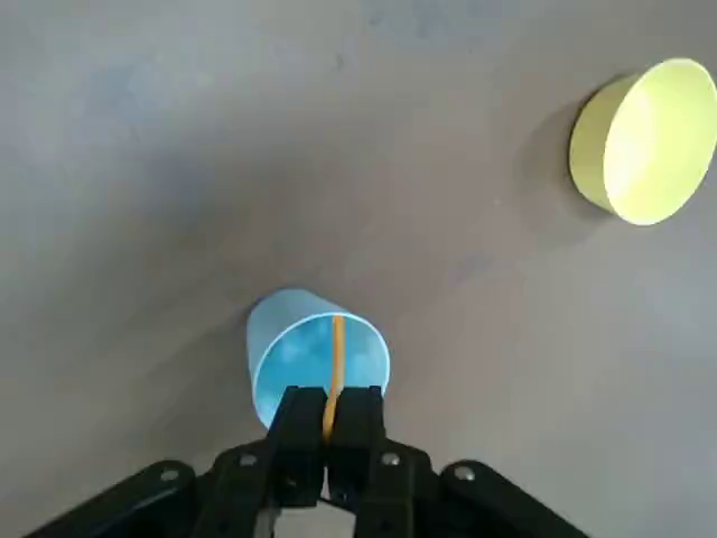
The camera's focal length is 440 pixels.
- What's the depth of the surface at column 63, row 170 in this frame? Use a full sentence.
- The distance between the lens and the surface at column 63, row 170 is 231 mm.
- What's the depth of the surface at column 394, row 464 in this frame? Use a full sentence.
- The distance between the lens and the surface at column 394, row 464 is 100 mm.
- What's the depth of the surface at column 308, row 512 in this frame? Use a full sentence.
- The distance between the lens and the surface at column 308, row 512 is 366 mm.
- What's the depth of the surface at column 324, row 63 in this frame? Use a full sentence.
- The distance between the lens and the surface at column 324, row 63 is 261 mm.
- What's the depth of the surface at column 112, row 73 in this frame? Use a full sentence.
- The distance between the lens and the surface at column 112, row 73 is 225 mm.
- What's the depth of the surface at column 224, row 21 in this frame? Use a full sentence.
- The distance between the lens and the surface at column 224, row 21 is 236 mm.
